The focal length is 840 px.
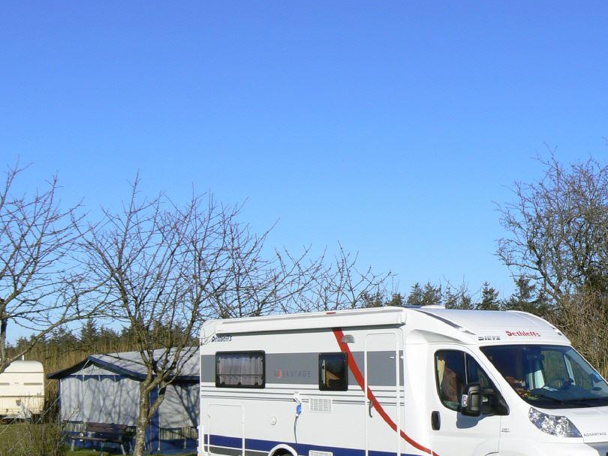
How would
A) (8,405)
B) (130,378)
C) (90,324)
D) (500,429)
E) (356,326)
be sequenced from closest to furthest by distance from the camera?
(500,429) → (356,326) → (90,324) → (130,378) → (8,405)

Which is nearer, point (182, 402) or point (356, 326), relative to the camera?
point (356, 326)

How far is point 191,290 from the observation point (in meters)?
19.5

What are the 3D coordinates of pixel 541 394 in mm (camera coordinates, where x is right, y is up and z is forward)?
(2947, -2058, 10269)

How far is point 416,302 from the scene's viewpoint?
1392 inches

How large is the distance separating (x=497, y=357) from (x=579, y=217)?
18.2 m

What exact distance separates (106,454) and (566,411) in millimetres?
16132

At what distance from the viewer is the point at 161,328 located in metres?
19.3

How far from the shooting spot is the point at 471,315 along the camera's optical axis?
1147cm

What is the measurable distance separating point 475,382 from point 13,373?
1318 inches

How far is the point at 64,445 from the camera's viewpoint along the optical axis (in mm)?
17482

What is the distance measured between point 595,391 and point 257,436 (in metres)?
5.58

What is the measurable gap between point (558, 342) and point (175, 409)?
16021mm

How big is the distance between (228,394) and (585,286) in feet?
48.9

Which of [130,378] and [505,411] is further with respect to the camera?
[130,378]

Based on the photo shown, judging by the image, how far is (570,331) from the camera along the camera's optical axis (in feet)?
63.2

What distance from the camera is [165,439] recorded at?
24.8m

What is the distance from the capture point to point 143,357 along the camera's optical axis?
1932 cm

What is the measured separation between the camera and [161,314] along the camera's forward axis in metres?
19.1

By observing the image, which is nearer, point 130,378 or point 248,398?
point 248,398

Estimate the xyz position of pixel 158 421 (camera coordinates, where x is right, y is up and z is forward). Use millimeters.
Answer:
(-4322, -5765, 24646)

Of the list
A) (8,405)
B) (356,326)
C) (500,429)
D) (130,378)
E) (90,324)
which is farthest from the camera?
(8,405)

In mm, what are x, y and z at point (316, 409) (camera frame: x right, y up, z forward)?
(188, -2752, 12593)
